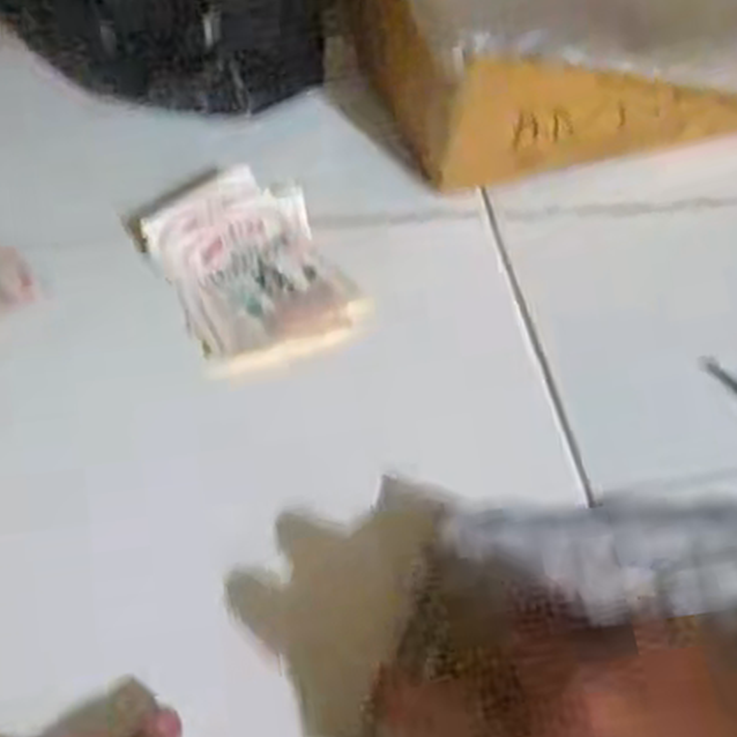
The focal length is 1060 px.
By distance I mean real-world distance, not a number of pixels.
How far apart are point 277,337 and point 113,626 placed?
8.01 inches

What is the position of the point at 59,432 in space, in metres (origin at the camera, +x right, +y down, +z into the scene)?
(-0.168, 0.035, 0.569)

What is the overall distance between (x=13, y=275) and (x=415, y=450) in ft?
0.825

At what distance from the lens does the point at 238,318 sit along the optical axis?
463 mm

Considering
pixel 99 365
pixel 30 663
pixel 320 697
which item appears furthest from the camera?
pixel 99 365

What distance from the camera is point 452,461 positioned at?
2.016ft

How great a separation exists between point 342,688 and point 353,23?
35.6 centimetres

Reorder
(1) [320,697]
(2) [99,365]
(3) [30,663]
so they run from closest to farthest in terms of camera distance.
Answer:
1. (1) [320,697]
2. (3) [30,663]
3. (2) [99,365]

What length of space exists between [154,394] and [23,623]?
13.9 cm

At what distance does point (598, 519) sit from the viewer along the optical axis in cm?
40.6

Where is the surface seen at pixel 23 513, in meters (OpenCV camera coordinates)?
(-0.181, 0.076, 0.551)

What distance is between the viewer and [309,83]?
57.2cm

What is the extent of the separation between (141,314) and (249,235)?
131 millimetres

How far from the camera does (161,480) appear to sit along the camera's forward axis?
0.589 meters

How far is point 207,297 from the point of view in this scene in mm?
469

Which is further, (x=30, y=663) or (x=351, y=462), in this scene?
(x=351, y=462)

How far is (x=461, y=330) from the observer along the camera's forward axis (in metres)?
0.609

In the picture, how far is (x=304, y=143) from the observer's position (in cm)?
58.6

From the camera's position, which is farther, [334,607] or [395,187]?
[395,187]

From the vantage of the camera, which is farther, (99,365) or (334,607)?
(99,365)

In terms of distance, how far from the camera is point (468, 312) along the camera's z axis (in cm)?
60.5

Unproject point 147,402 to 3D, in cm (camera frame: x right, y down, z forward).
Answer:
(-12.5, 1.9, 59.3)

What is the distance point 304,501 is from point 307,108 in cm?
22.3
